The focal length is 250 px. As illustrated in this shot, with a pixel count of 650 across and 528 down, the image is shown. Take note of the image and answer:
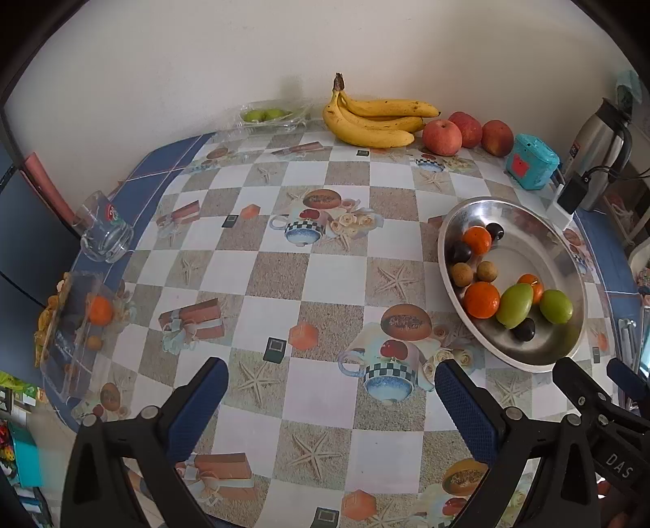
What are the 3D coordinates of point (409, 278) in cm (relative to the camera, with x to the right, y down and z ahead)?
(8.9, -0.8, 27.0)

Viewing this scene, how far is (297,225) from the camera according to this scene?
31.8 cm

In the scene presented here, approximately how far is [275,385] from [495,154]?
0.56 meters

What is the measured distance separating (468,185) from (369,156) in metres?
0.17

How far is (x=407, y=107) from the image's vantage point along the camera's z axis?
364mm

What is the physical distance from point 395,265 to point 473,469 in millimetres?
241

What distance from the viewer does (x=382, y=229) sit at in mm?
304

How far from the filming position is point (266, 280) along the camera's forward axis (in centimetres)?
28.3

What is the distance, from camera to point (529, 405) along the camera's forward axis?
0.601ft

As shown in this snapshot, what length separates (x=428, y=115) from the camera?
371mm

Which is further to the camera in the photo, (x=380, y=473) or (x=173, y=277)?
(x=173, y=277)

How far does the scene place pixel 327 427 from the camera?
20.3 cm

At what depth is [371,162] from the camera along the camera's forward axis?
0.37 m

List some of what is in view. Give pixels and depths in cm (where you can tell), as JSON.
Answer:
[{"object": "round bench", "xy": [325, 284], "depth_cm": 27.4}, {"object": "clear glass mug", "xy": [107, 235]}, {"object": "clear plastic tray", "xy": [73, 325]}]

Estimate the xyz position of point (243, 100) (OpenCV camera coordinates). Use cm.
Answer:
(-20.4, -43.9, 44.6)

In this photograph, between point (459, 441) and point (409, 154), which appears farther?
point (409, 154)

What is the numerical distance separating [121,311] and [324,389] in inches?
12.59

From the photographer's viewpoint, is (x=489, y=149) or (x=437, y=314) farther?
(x=489, y=149)
